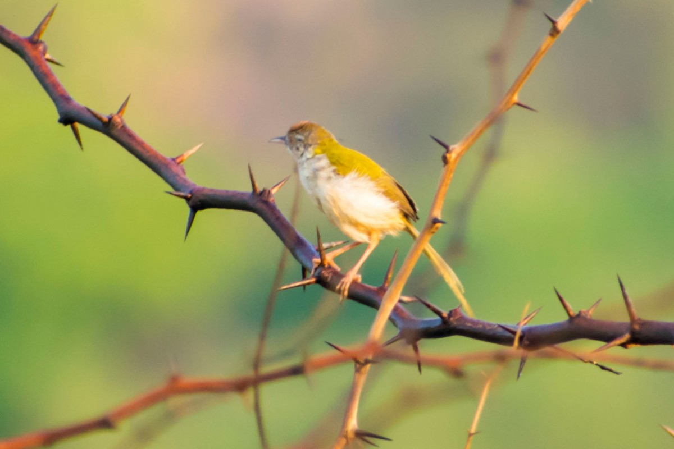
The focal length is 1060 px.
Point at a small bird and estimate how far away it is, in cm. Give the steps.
Pixel: (356, 196)
Edge pixels: (290, 128), (468, 310)
Apparent size = √((468 - 290)² + (310 - 128)²) = 255 px
Physical size ≈ 10.4 cm
Distance from the camera = focal length · physical size / apparent size = 1060 · 10.4 / 255 = 43.2 cm
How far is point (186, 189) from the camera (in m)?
0.327
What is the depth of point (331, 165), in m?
0.441
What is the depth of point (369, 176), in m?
0.435
